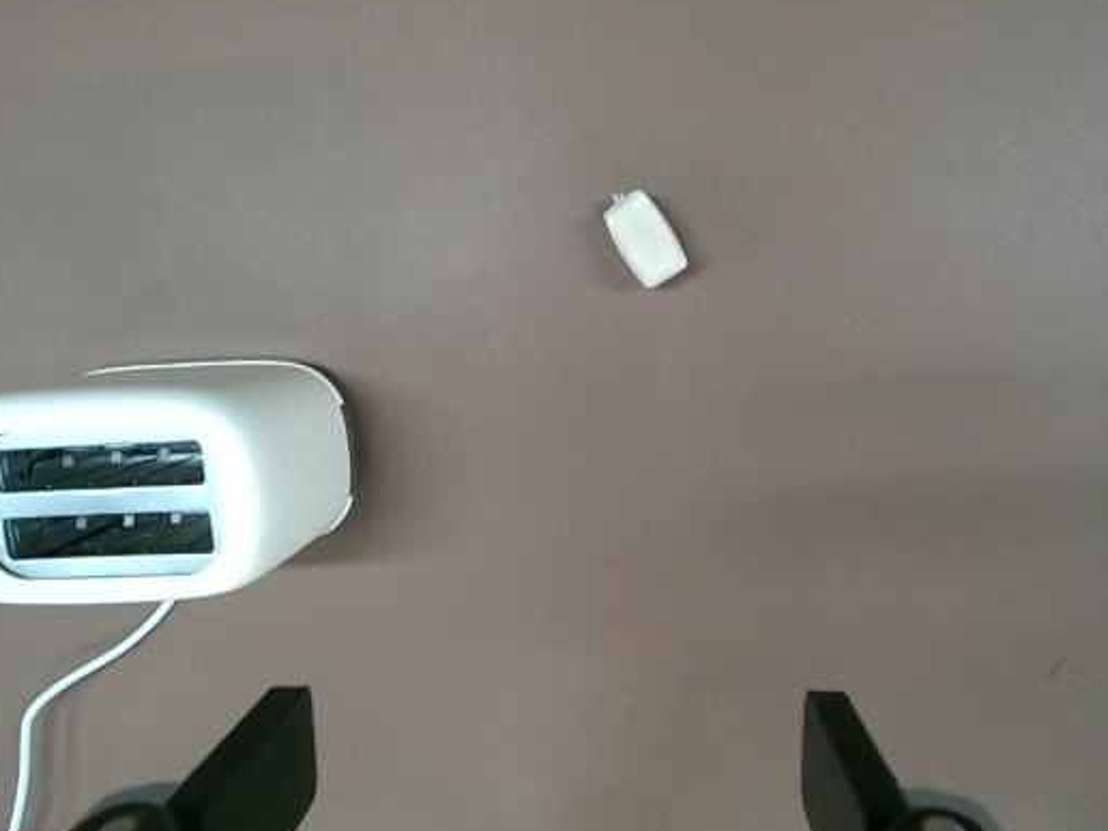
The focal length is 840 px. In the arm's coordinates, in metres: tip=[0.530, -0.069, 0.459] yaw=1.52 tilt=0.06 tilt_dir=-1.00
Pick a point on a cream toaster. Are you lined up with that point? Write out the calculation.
Cream toaster: at (134, 482)
Going straight down, the gripper lands at: (627, 433)
Error right in the picture ≈ -0.290 m
Error up in the picture ≈ -0.007 m
Picture right, in the arm's axes = (cos(yaw), sin(yaw)) = (cos(1.52), sin(1.52)) = (0.051, 0.999)
Picture up, in the arm's axes = (-sin(yaw), cos(yaw)) = (-0.999, 0.051)
Move = error right × picture right + error up × picture up = -0.290 × (0.051, 0.999) + (-0.007) × (-0.999, 0.051) = (-0.008, -0.290) m
Goal = tip + move = (0.530, -0.069) + (-0.008, -0.290) = (0.522, -0.359) m
Distance to move = √((-0.008)² + (-0.290)²) = 0.290 m
Lined up (within 0.02 m)? 0.290 ≥ 0.02, so no
